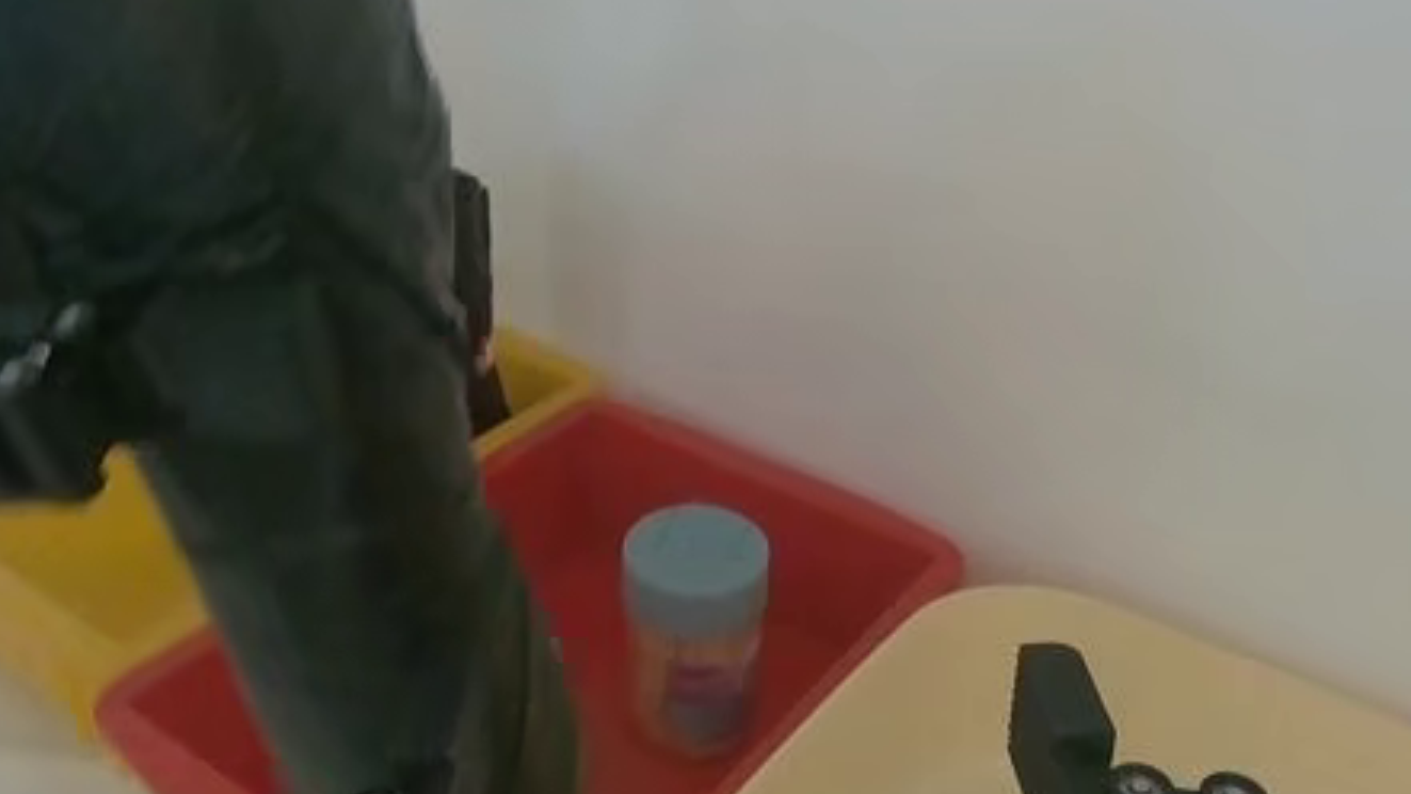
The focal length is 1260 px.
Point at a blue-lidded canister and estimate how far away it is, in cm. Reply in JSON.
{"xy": [695, 561], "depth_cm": 41.5}
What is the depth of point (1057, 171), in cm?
38.6
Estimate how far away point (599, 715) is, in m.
0.464
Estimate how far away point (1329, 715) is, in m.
0.389
